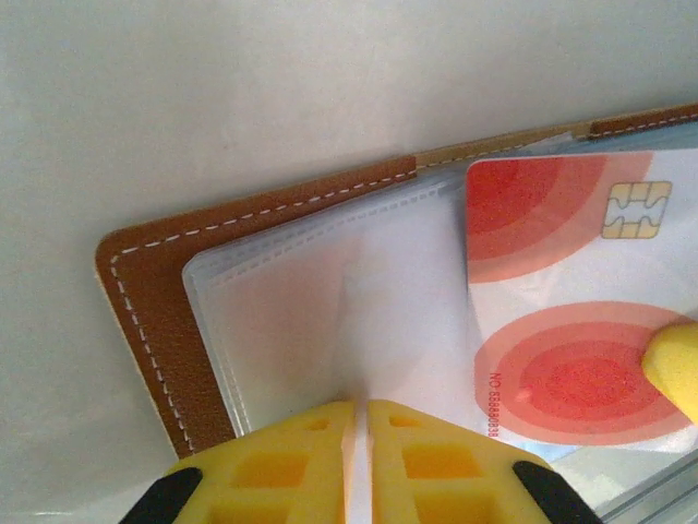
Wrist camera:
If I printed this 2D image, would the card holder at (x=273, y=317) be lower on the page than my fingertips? no
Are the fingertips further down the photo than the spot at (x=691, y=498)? no
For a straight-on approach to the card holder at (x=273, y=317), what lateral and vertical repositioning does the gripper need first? left 1.5 cm; up 3.0 cm
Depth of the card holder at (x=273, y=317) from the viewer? 7.6 cm
